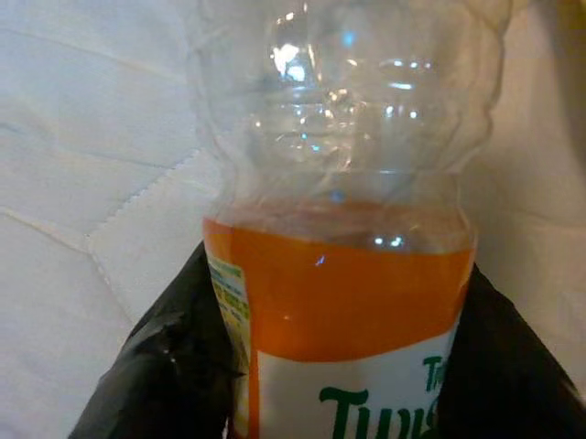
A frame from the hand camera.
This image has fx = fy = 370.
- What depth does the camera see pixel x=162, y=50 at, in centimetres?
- 10.1 centimetres
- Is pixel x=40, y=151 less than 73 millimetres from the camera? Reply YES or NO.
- NO
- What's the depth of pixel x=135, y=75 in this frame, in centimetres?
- 10.3 centimetres
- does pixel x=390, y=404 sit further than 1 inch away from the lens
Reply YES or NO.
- YES
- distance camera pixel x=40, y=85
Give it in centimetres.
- 10.5 centimetres
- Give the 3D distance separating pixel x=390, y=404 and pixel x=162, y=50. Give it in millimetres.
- 101 millimetres
